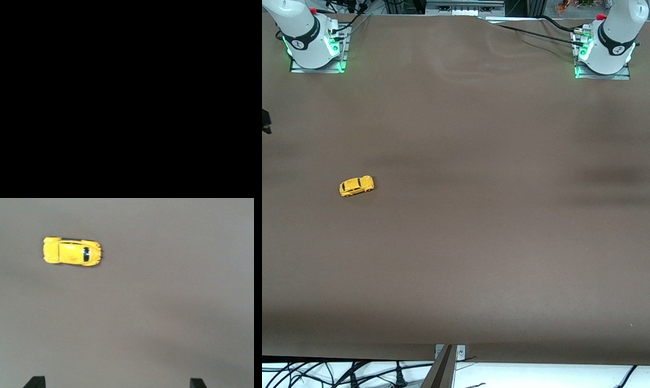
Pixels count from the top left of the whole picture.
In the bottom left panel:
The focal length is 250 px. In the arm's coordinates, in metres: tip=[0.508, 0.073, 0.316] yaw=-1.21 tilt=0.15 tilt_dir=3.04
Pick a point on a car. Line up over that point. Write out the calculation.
Car: pixel (72, 251)
Spot straight below the gripper: (139, 284)
Error right in the image ~ -0.115 m
Error up in the image ~ 0.065 m
Image right, in the arm's axes = (cos(yaw), sin(yaw)) = (cos(-1.21), sin(-1.21)) = (0.353, -0.936)
Image up, in the arm's axes = (-sin(yaw), cos(yaw)) = (0.936, 0.353)
Move = error right * image right + error up * image up = -0.115 * (0.353, -0.936) + 0.065 * (0.936, 0.353) = (0.020, 0.131) m
Goal = tip + move = (0.508, 0.073) + (0.020, 0.131) = (0.528, 0.204) m
Length of the move = sqrt(0.020**2 + 0.131**2) = 0.133 m
Lined up before the move (within 0.02 m)? 0.133 >= 0.02, so no
